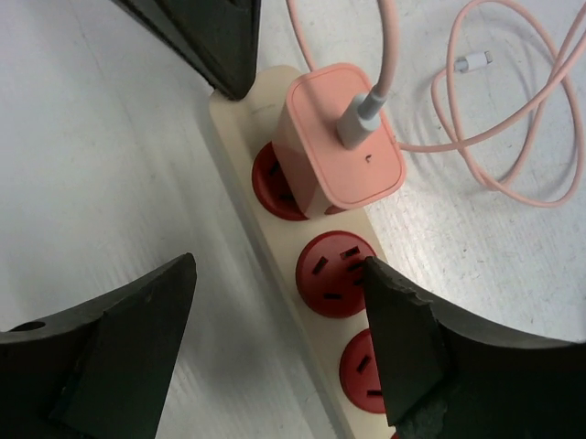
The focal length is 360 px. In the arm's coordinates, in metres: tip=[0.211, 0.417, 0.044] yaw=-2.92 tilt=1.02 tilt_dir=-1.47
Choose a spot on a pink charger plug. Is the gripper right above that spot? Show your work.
Pink charger plug: at (332, 178)
Spot straight below the gripper: (278, 264)
Error right in the image: about 0.009 m
Error up in the image: about 0.025 m
Image right, in the arm's axes = (cos(yaw), sin(yaw)) = (cos(-2.92), sin(-2.92)) = (-0.976, -0.220)
Image up, in the arm's axes = (-sin(yaw), cos(yaw)) = (0.220, -0.976)
Move = error right * image right + error up * image up = 0.009 * (-0.976, -0.220) + 0.025 * (0.220, -0.976) = (-0.003, -0.026) m
Goal = tip + move = (0.211, 0.417) + (-0.003, -0.026) = (0.208, 0.391) m
Length of the move = sqrt((-0.003)^2 + (-0.026)^2) = 0.026 m
Lined up (within 0.02 m)? 0.026 >= 0.02, so no
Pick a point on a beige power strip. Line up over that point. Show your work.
Beige power strip: at (244, 123)
Spot straight below the gripper: (278, 264)
Error right in the image: about -0.016 m
Error up in the image: about 0.058 m
Image right, in the arm's axes = (cos(yaw), sin(yaw)) = (cos(-2.92), sin(-2.92)) = (-0.976, -0.220)
Image up, in the arm's axes = (-sin(yaw), cos(yaw)) = (0.220, -0.976)
Move = error right * image right + error up * image up = -0.016 * (-0.976, -0.220) + 0.058 * (0.220, -0.976) = (0.028, -0.053) m
Goal = tip + move = (0.211, 0.417) + (0.028, -0.053) = (0.239, 0.364) m
Length of the move = sqrt(0.028^2 + (-0.053)^2) = 0.060 m
Already lined up (within 0.02 m)? 0.060 >= 0.02, so no
